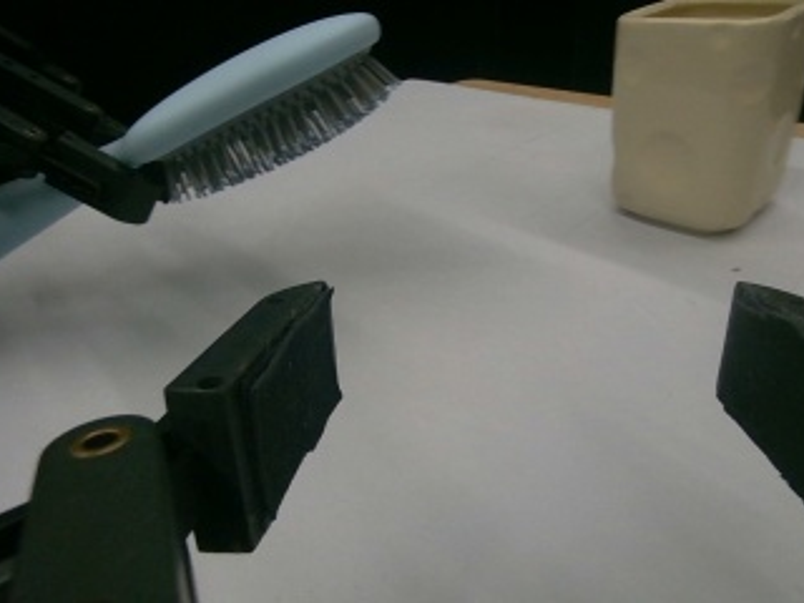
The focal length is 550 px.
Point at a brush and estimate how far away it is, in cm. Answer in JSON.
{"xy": [295, 91], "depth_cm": 22.1}
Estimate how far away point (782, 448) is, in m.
0.085
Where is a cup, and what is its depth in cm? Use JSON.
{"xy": [712, 56], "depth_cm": 24.6}
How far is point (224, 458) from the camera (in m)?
0.067
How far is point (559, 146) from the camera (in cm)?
43.5
